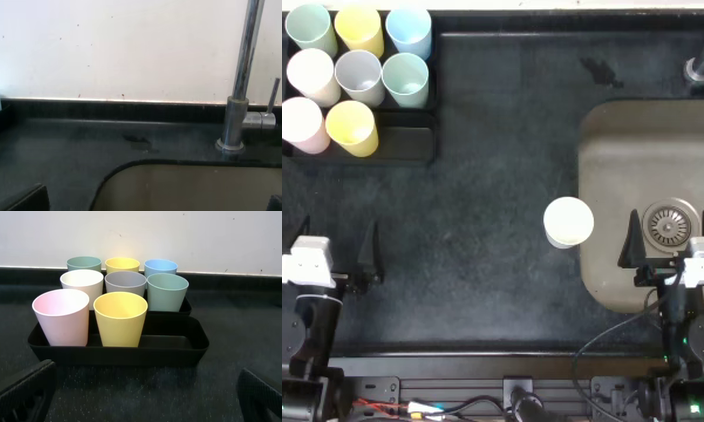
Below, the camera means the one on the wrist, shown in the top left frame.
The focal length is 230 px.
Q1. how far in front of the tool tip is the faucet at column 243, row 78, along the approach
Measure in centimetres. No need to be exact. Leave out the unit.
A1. 29

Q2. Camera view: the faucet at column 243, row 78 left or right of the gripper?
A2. right

